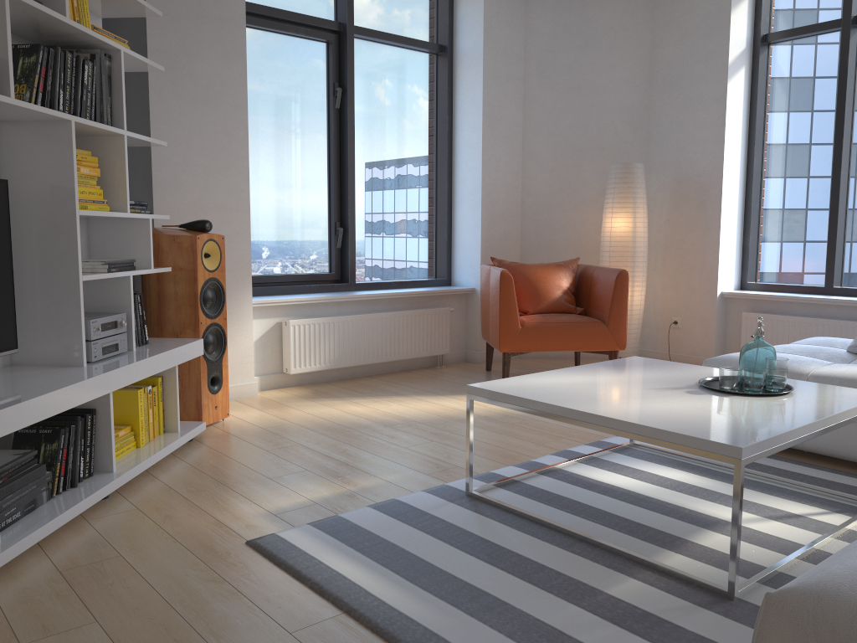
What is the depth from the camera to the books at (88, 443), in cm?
288.3
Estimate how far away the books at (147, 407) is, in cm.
336.7
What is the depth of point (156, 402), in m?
3.460
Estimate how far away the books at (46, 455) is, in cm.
266.6
